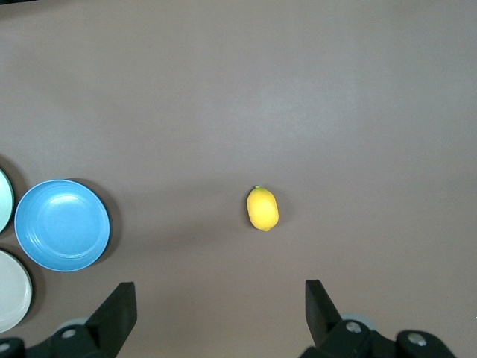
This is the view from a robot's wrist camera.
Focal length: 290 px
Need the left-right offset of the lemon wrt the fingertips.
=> To line the gripper up with the lemon, it needs to move 5.7 centimeters to the right.
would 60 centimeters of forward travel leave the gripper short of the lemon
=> Nope.
